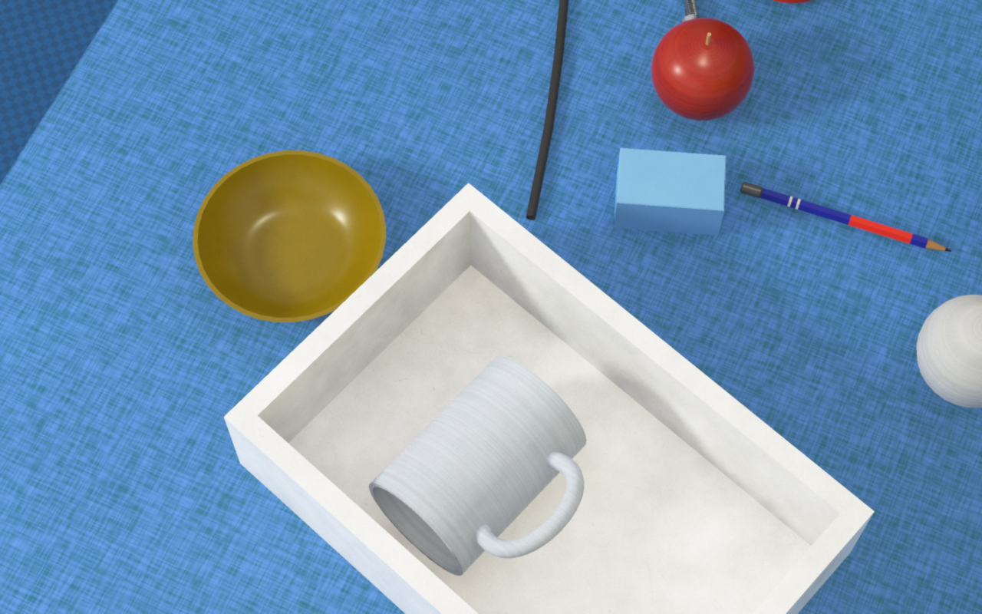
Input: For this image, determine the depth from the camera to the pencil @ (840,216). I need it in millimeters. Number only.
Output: 1164
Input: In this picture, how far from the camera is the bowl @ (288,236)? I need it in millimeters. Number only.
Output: 1161
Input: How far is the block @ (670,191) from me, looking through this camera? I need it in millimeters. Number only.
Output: 1140
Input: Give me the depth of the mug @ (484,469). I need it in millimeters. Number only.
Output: 1024
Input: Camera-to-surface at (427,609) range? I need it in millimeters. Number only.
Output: 1008
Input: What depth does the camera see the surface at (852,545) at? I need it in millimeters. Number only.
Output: 1053
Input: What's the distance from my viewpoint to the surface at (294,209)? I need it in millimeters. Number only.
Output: 1169
